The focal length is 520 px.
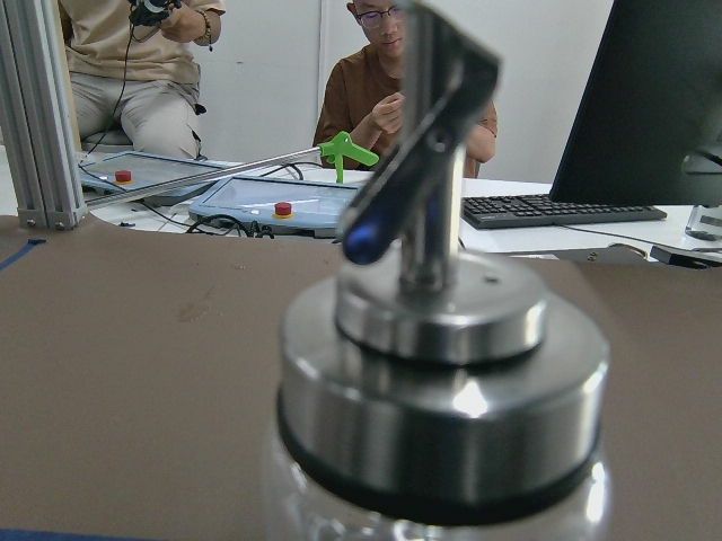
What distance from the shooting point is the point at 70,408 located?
0.351m

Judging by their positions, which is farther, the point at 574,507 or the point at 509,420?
the point at 574,507

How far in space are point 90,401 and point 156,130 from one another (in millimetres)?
1148

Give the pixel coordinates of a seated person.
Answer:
[388,90]

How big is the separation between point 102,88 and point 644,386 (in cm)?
158.8

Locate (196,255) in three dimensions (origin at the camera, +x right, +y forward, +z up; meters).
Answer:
(-0.182, 0.573, 0.015)

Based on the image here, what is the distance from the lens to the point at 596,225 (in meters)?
1.041

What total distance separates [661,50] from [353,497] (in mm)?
661

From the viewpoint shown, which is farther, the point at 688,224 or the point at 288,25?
the point at 288,25

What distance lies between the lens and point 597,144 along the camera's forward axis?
2.192 ft

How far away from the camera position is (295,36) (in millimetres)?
2262

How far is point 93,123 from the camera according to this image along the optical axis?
153.7 cm

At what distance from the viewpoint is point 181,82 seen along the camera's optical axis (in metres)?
1.583

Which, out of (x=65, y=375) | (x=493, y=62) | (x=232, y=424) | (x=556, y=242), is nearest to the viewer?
(x=493, y=62)

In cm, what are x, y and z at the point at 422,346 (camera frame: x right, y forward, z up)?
(2.0, 17.1, -2.6)

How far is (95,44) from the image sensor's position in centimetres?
147.8

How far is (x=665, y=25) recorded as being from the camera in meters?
0.606

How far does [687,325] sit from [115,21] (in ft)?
5.293
